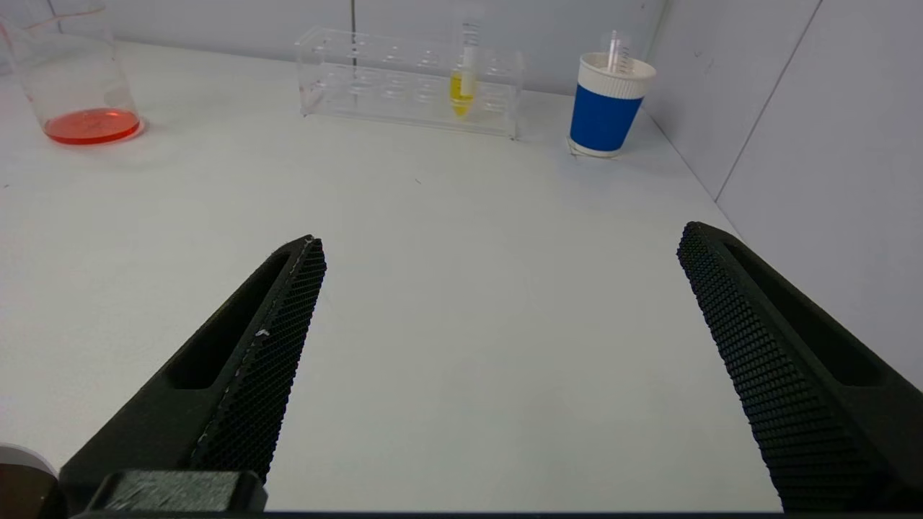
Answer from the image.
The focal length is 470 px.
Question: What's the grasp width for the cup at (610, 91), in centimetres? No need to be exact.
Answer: Maybe 6cm.

